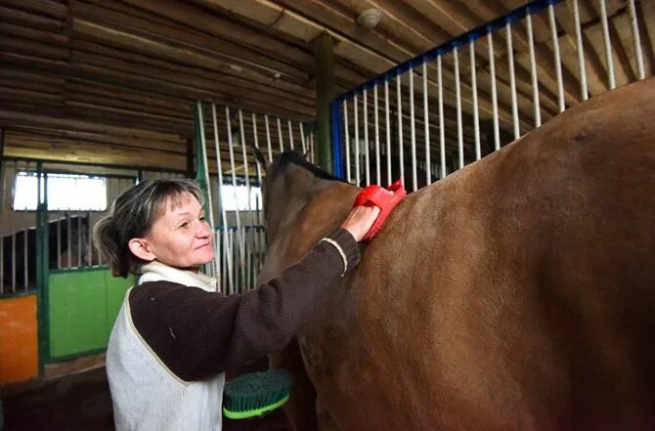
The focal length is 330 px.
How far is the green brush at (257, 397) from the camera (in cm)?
118.5
